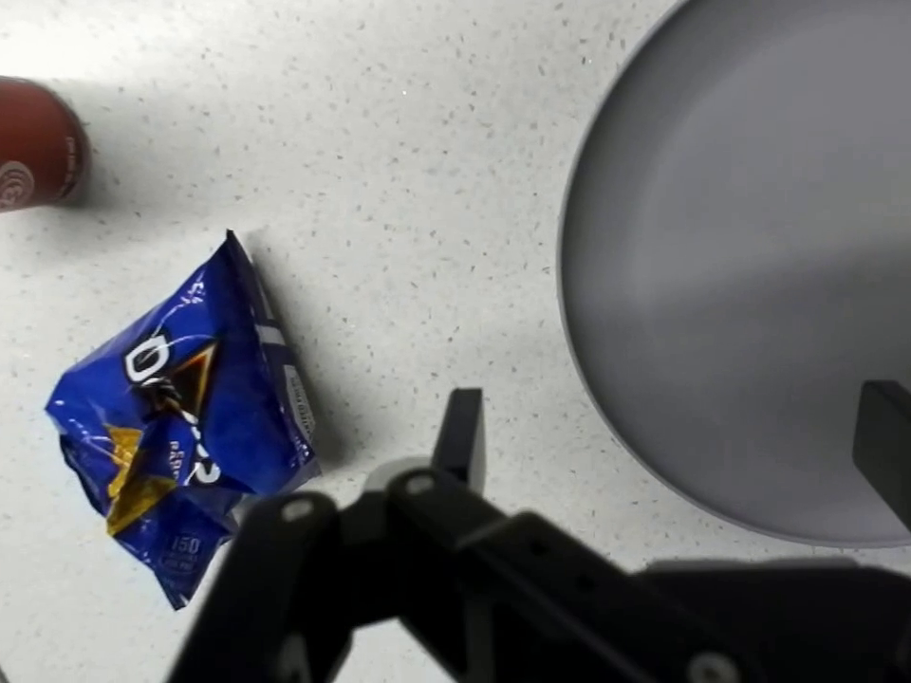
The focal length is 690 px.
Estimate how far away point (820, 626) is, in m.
0.084
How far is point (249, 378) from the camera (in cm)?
30.0
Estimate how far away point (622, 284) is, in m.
0.306
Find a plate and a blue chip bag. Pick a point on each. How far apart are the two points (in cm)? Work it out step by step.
Plate: at (814, 131), depth ≈ 28.1 cm
Blue chip bag: at (177, 409), depth ≈ 31.2 cm
Gap in the image plane ≈ 29.8 cm
Depth gap = 31.2 − 28.1 = 3.1 cm
Straight-line distance = √(gap in the image plane² + depth gap²) = √(29.8² + 3.1²) = 30.0 cm
